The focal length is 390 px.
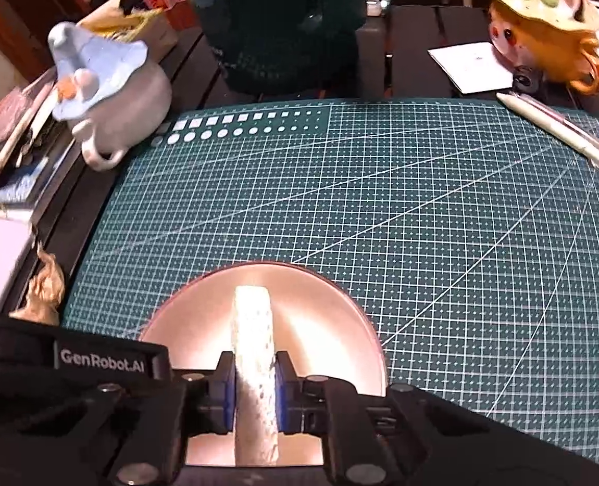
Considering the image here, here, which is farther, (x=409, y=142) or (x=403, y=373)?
(x=409, y=142)

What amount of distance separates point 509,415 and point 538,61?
10.41 inches

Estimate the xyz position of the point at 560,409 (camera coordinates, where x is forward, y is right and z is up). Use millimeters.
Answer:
(157, 142, -83)

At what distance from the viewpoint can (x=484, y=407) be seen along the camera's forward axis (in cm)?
17.1

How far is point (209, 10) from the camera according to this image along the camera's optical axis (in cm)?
27.8

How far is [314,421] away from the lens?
0.086 metres

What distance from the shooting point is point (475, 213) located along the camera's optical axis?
22.9cm

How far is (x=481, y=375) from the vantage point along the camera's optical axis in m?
0.180

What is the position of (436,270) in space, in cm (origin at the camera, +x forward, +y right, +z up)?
(21.6, 8.0, -1.5)

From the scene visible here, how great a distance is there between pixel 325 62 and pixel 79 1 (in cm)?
208.3

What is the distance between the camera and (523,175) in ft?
0.768

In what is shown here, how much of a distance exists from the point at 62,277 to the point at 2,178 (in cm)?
18.6

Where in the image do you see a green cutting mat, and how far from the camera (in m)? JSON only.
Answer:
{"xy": [438, 211], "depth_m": 0.235}

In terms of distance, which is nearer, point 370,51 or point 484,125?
point 484,125

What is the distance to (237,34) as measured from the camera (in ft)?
0.949

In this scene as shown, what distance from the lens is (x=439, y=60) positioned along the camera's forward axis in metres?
0.312

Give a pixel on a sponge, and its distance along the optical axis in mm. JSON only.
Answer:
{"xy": [253, 331], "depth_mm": 123}

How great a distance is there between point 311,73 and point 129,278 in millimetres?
229

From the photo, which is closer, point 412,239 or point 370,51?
point 412,239
